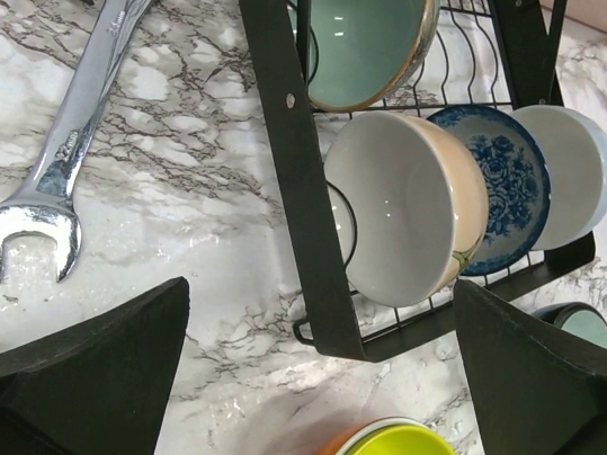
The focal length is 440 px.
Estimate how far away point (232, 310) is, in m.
0.277
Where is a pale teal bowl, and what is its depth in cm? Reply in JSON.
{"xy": [375, 6], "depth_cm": 28.0}
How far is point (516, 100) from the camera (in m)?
0.437
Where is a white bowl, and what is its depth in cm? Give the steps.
Location: (578, 150)
Edge pixels: (559, 107), (581, 237)
Span in pixels = sqrt((581 - 559)**2 + (237 - 107)**2) = 132 px
Physical span ~ 10.1 cm
Distance = focal length * physical span / span in pixels = 440 * 10.1 / 132 = 33.7 cm
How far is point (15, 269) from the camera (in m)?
0.217
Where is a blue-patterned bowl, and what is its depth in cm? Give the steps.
Location: (506, 150)
Edge pixels: (479, 106), (513, 262)
Span in pixels = sqrt((513 - 479)**2 + (262 - 106)**2) = 160 px
Physical span ~ 10.9 cm
Distance = focal length * physical span / span in pixels = 440 * 10.9 / 160 = 30.0 cm
